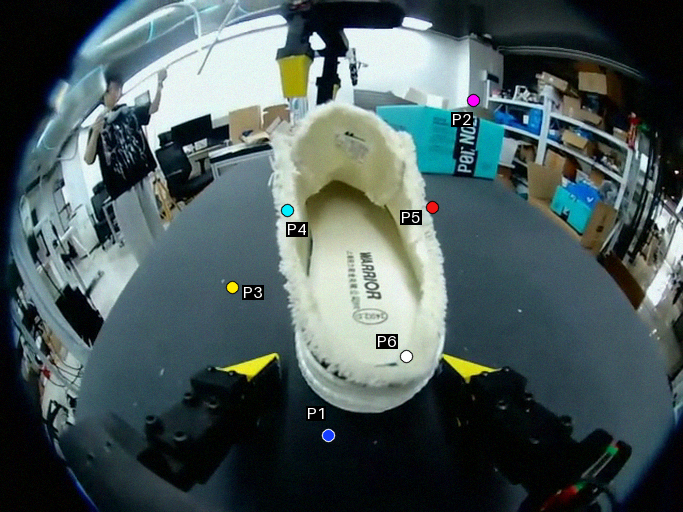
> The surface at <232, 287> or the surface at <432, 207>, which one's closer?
the surface at <232, 287>
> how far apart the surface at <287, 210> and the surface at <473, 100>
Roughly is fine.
3842 mm
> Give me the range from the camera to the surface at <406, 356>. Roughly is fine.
80 mm
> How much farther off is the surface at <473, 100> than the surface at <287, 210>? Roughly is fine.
2196 mm
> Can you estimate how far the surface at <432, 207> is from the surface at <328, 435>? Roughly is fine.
284 mm
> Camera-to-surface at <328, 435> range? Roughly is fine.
87 mm
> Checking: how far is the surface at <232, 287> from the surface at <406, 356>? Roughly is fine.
151 mm
